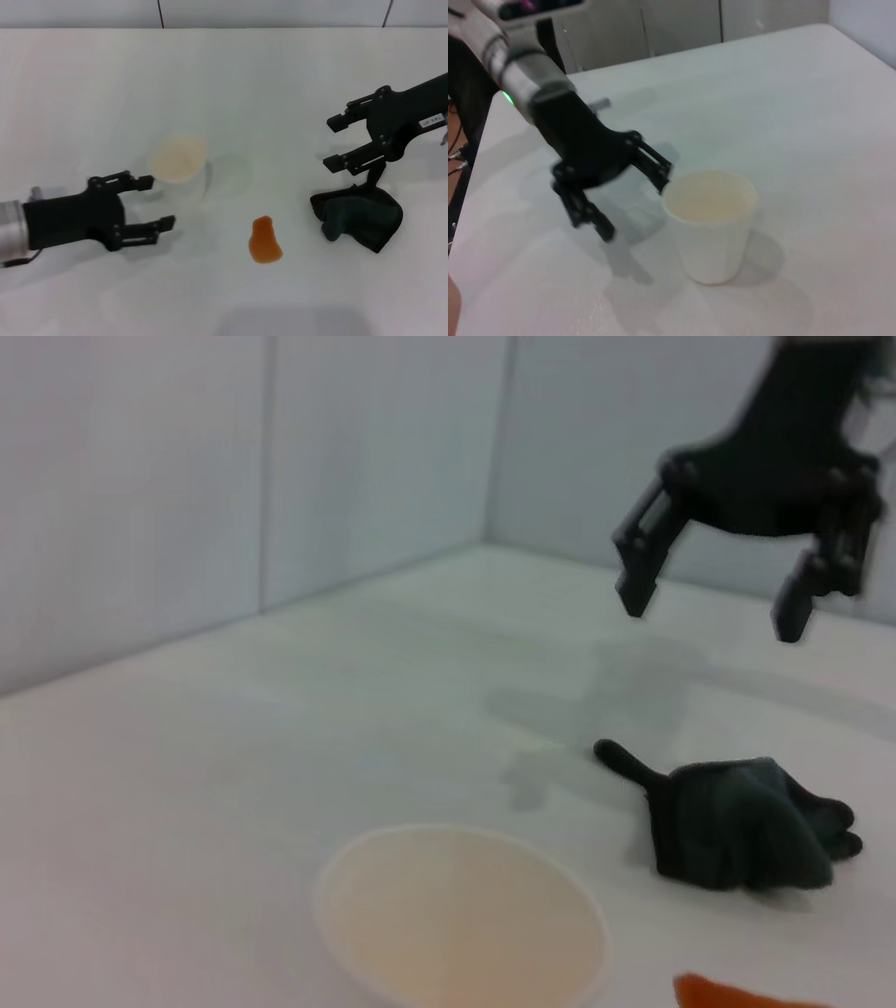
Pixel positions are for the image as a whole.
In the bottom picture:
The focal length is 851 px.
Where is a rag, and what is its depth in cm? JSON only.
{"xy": [735, 827], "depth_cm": 37.3}
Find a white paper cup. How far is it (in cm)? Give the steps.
Location: (463, 924)
Edges: (314, 916), (601, 916)
Size in the image = 601 − 314 = 287 px
Real size ≈ 11.5 cm
Depth = focal length × real size / size in the image = 851 × 11.5 / 287 = 34.1 cm
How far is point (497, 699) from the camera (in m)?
0.541
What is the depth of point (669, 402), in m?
0.815
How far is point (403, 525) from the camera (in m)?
0.790
